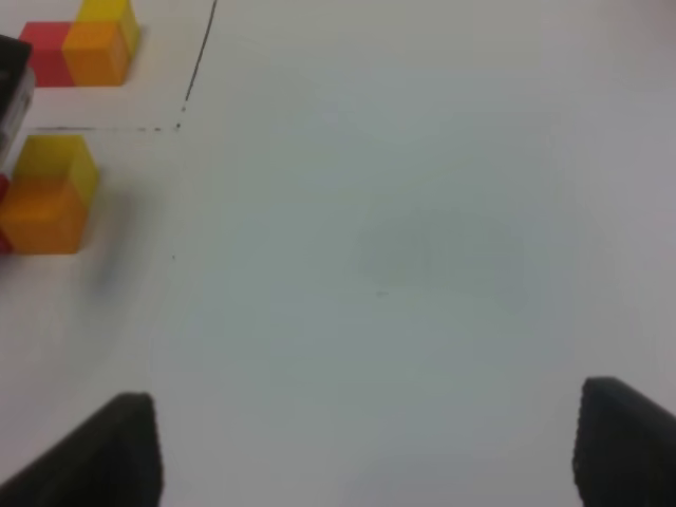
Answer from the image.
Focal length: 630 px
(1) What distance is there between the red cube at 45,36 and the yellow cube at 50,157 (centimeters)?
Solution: Taking depth into account, the red cube at 45,36 and the yellow cube at 50,157 are 14.2cm apart.
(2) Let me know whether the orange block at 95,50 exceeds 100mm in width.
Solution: no
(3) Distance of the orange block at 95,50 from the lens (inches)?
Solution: The orange block at 95,50 is at a depth of 20.7in.
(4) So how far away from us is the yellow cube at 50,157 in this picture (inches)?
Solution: From the viewpoint of this photo, the yellow cube at 50,157 is 18.0in away.
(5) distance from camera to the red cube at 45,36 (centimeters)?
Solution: The distance between the lens and the red cube at 45,36 is 53.5cm.
